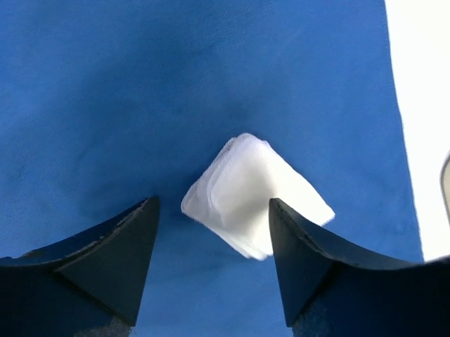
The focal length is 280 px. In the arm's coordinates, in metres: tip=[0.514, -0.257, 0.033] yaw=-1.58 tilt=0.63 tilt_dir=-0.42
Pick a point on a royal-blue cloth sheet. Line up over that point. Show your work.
Royal-blue cloth sheet: pixel (125, 94)
Spot straight below the gripper: (214, 203)
Offset right in the picture ≈ -0.041 m
Offset up in the picture ≈ 0.057 m
Picture right, in the arm's axes = (cos(yaw), sin(yaw)) = (cos(-1.58), sin(-1.58)) = (-0.009, -1.000)
Picture up, in the arm's axes = (-sin(yaw), cos(yaw)) = (1.000, -0.009)
Move = offset right · picture right + offset up · picture up = -0.041 · (-0.009, -1.000) + 0.057 · (1.000, -0.009) = (0.057, 0.040) m
New position = tip + move = (0.514, -0.257) + (0.057, 0.040) = (0.571, -0.217) m
Length of the move = √(0.057² + 0.040²) = 0.070 m
Already lined up (within 0.02 m)? 0.070 ≥ 0.02, so no
